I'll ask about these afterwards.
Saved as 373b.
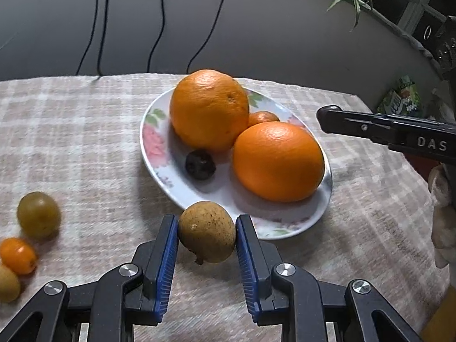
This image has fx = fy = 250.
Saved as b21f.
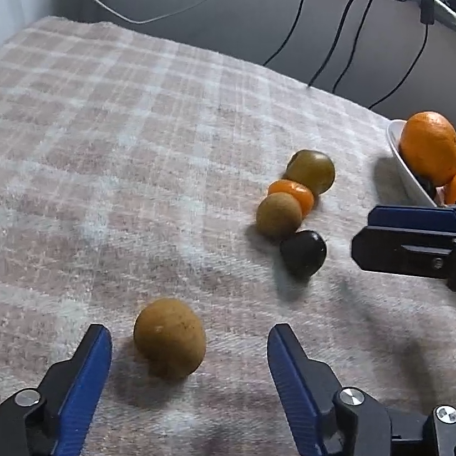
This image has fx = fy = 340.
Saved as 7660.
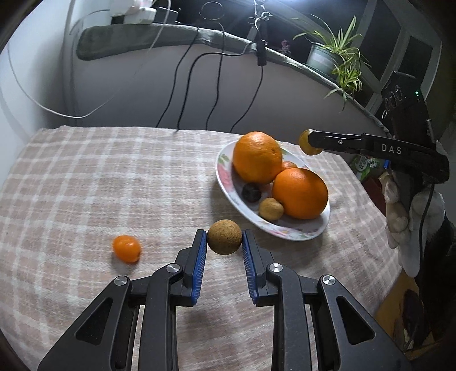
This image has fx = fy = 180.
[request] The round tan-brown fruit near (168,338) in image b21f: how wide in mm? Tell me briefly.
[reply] Close to 26 millimeters.
